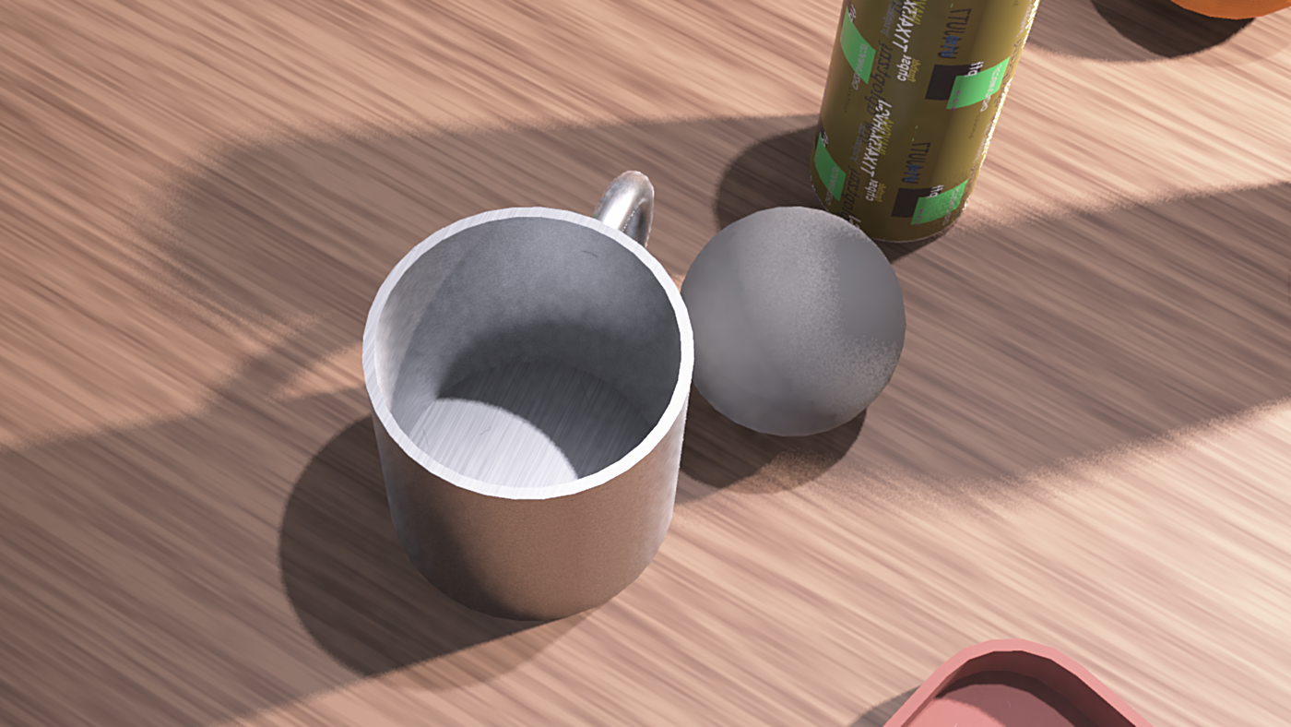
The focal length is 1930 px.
closest to cam between the surface at (1023, 81) and the ball at (793, 321)?
That's the ball at (793, 321).

Measure the straight-line distance from the ball at (793, 321) to the mug at (532, 402). Report lengths in millimetres.
Approximately 93mm.

Are the camera and the surface at (389, 392) less than 1000mm apart? (yes/no)
yes

Camera-to-mug at (532, 402) range? Report lengths in millimetres.
Estimated at 578mm.

What's the z-distance of the surface at (163, 666) from the camera? Report lengths in millimetres.
I'd say 540mm.

How much farther away does the surface at (517, 90) sit than the surface at (710, 664)? Report lengths in millimetres.
About 89mm further away.

